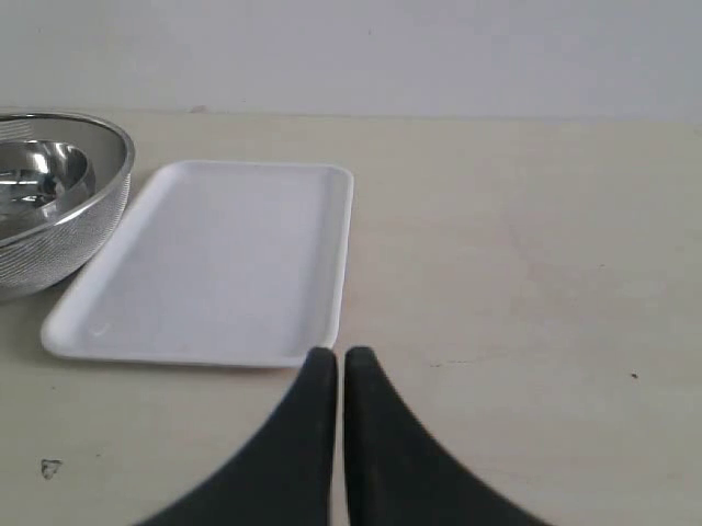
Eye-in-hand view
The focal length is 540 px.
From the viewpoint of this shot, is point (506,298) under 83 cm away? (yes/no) yes
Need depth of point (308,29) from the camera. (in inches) 23.9 in
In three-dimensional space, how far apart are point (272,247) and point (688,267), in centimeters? 32.7 cm
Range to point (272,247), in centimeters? 44.4 cm
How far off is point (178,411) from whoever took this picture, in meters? 0.313 m
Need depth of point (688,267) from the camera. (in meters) 0.423 m
